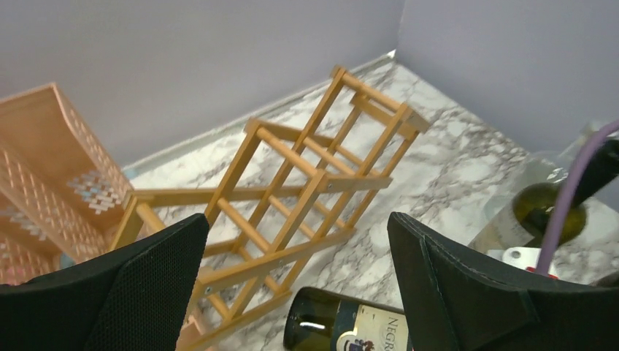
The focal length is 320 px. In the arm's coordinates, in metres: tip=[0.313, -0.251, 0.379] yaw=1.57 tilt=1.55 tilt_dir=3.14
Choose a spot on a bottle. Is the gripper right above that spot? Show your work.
Bottle: pixel (338, 322)
Spot straight below the gripper: (298, 330)
Error right in the image ≈ 0.037 m
Error up in the image ≈ 0.005 m
Image right, in the arm's axes = (cos(yaw), sin(yaw)) = (cos(1.57), sin(1.57)) = (0.001, 1.000)
Image up, in the arm's axes = (-sin(yaw), cos(yaw)) = (-1.000, 0.001)
Move = error right × image right + error up × image up = 0.037 × (0.001, 1.000) + 0.005 × (-1.000, 0.001) = (-0.005, 0.037) m
Goal = tip + move = (0.313, -0.251) + (-0.005, 0.037) = (0.308, -0.214) m
Length of the move = √((-0.005)² + 0.037²) = 0.037 m
Lined up (within 0.02 m)? 0.037 ≥ 0.02, so no
